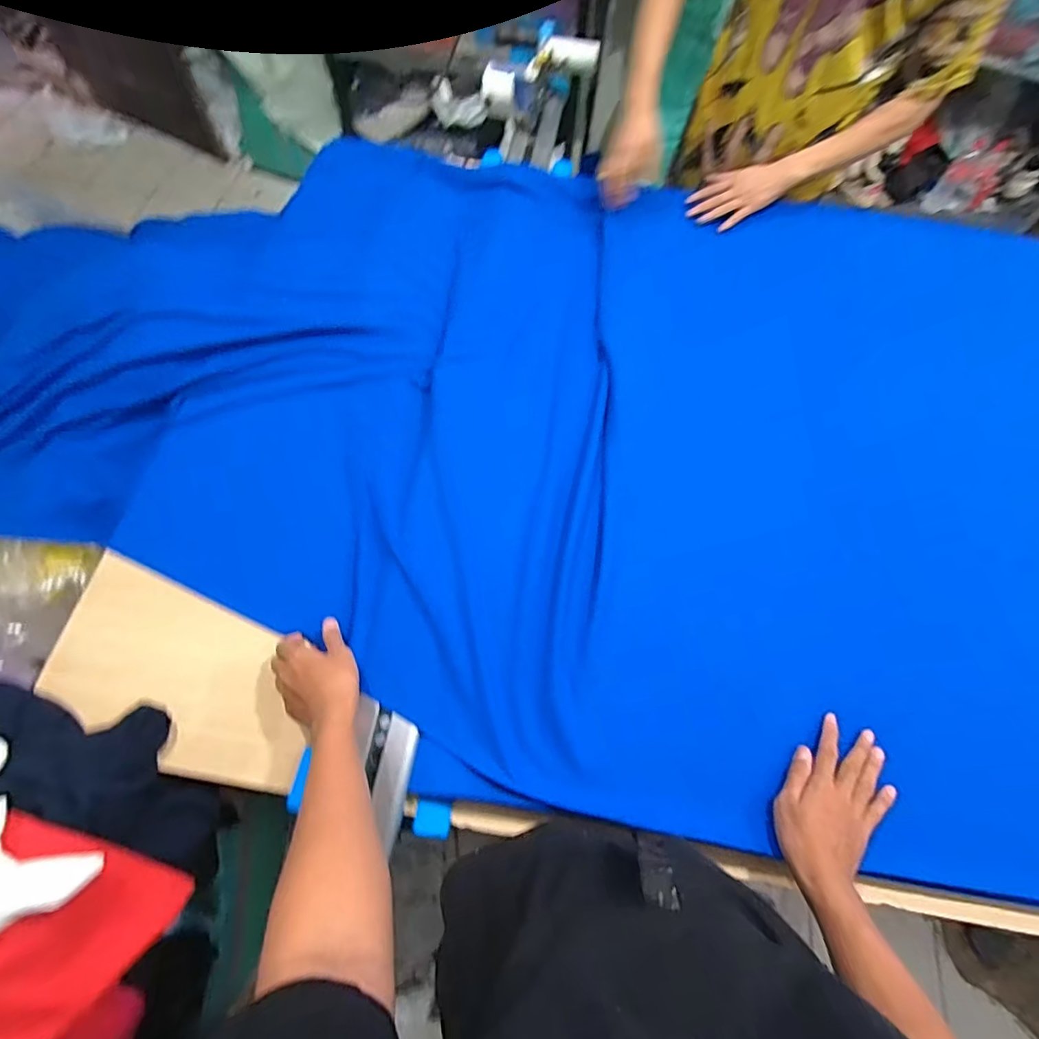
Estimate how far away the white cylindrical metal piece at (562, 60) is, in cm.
100.7
